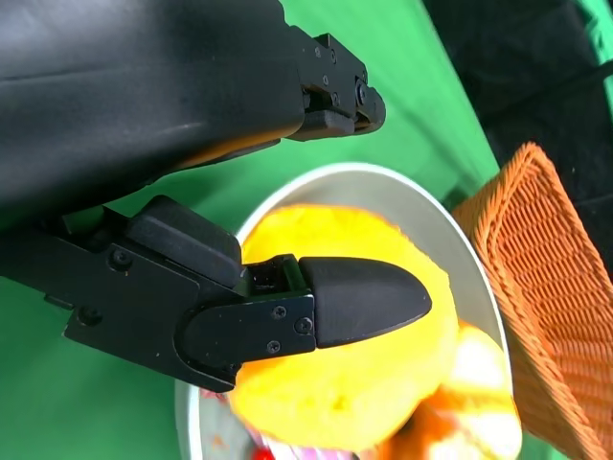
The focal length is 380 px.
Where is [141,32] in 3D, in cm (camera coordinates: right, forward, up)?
(-2.5, 5.3, 2.9)

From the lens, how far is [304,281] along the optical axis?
0.283 feet

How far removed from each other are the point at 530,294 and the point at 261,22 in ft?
1.511

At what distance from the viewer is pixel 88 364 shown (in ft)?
0.585

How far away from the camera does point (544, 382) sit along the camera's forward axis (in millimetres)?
285

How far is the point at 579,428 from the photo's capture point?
0.292 metres

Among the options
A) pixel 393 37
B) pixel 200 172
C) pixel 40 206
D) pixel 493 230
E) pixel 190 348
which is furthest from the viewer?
pixel 393 37

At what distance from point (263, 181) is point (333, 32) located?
0.180 m

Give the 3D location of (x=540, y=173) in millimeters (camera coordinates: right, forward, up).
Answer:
(230, 376, 57)

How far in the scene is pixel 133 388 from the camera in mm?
187

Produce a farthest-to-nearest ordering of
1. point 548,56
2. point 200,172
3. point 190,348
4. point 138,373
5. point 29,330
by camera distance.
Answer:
point 548,56, point 200,172, point 138,373, point 29,330, point 190,348

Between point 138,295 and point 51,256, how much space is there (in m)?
0.016

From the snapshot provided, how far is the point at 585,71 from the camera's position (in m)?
0.633

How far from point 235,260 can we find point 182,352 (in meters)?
0.022

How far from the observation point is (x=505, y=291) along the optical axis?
27.1 cm

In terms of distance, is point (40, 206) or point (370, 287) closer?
point (40, 206)

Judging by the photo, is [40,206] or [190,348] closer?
[40,206]

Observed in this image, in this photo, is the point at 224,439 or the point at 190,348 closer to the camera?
the point at 190,348

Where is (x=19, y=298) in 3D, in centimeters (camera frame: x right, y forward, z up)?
(-13.3, 16.8, -3.1)

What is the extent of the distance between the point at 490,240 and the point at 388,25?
27.3 centimetres

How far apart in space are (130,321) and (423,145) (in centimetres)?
37.3

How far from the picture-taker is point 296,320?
8.3cm

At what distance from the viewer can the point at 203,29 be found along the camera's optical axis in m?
0.062
